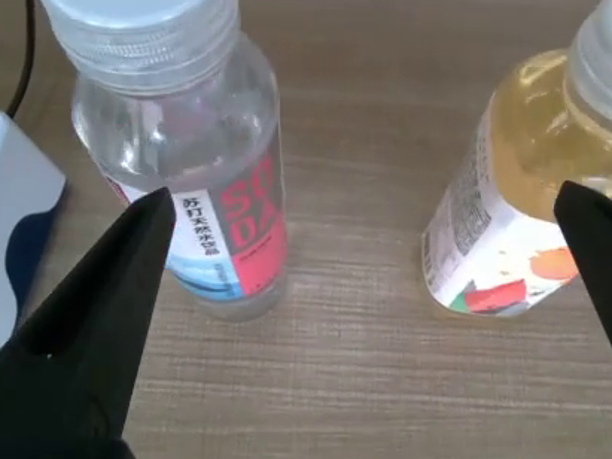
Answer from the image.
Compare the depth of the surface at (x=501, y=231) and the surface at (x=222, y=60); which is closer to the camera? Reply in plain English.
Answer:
That would be the surface at (x=222, y=60).
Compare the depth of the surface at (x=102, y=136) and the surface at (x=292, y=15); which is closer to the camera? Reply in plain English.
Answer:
That would be the surface at (x=102, y=136).
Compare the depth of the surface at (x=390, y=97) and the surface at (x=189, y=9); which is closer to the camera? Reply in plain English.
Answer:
That would be the surface at (x=189, y=9).
